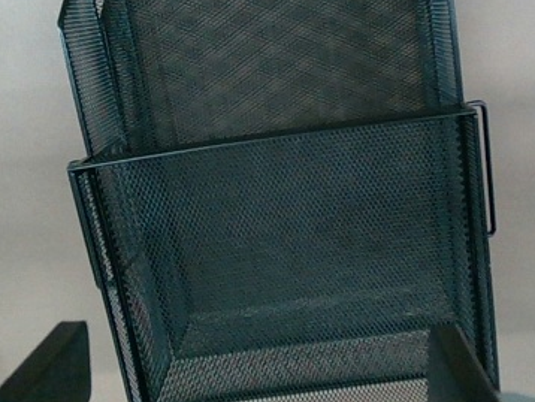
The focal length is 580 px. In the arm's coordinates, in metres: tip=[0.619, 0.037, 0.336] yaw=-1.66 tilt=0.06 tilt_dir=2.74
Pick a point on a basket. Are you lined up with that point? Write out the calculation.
Basket: at (280, 180)
Going straight down, the gripper lands at: (293, 130)
Offset right in the picture ≈ -0.012 m
Offset up in the picture ≈ -0.043 m
Picture right, in the arm's axes = (cos(yaw), sin(yaw)) = (cos(-1.66), sin(-1.66)) = (-0.089, -0.996)
Picture up, in the arm's axes = (-sin(yaw), cos(yaw)) = (0.996, -0.089)
Move = offset right × picture right + offset up × picture up = -0.012 × (-0.089, -0.996) + (-0.043) × (0.996, -0.089) = (-0.042, 0.016) m
New position = tip + move = (0.619, 0.037) + (-0.042, 0.016) = (0.577, 0.053) m
Length of the move = √((-0.042)² + 0.016²) = 0.045 m
Lined up (within 0.02 m)? 0.045 ≥ 0.02, so no
